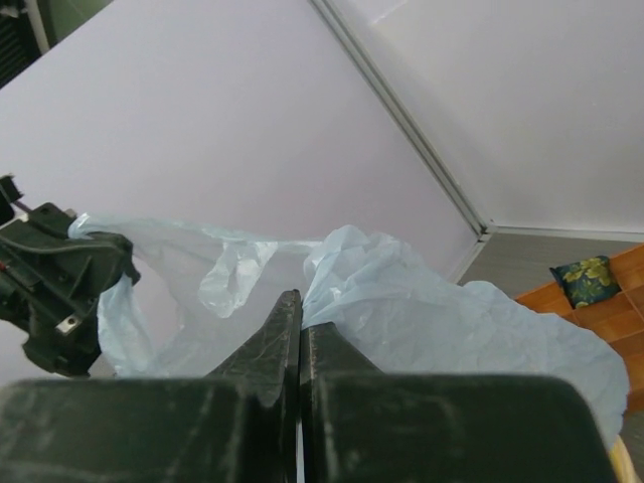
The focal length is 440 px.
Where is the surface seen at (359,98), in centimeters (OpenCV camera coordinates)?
(8.7, -33.2, 101.4)

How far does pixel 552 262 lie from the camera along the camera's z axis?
3.065ft

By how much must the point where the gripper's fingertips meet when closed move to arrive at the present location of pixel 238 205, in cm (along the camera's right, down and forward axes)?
(-16.6, -9.4, 75.5)

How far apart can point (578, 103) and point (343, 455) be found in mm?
864

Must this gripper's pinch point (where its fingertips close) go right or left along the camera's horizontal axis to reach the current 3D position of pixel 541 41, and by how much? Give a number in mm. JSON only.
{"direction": "right", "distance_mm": 358}

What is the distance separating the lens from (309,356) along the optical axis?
0.09 metres

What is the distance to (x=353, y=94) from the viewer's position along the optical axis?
39.60 inches

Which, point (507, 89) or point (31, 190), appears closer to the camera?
point (31, 190)

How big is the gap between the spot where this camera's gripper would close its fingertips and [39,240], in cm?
28.6

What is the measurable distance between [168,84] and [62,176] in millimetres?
258

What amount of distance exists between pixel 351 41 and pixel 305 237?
449mm

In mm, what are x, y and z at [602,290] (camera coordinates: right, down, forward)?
(464, 81, 727)

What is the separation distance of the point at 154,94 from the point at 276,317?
820 mm

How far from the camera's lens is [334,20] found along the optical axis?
0.95 m

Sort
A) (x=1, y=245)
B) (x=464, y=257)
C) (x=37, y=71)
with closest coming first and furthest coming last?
1. (x=1, y=245)
2. (x=37, y=71)
3. (x=464, y=257)

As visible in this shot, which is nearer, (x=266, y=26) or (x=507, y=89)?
(x=507, y=89)

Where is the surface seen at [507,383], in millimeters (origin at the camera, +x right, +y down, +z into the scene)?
(15, 11, 34)

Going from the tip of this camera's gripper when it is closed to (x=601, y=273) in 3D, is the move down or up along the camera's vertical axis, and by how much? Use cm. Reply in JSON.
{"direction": "down", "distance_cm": 3.3}

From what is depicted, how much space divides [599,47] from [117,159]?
812 millimetres

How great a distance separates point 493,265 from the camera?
1049 mm

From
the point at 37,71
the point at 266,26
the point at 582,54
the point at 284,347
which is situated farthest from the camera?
the point at 266,26

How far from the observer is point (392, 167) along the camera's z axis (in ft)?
3.51

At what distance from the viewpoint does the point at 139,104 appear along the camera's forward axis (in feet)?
2.63

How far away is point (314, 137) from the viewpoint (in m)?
0.97

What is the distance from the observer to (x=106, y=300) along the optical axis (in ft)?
1.03

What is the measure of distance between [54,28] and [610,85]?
3436mm

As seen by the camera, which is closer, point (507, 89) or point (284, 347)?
point (284, 347)
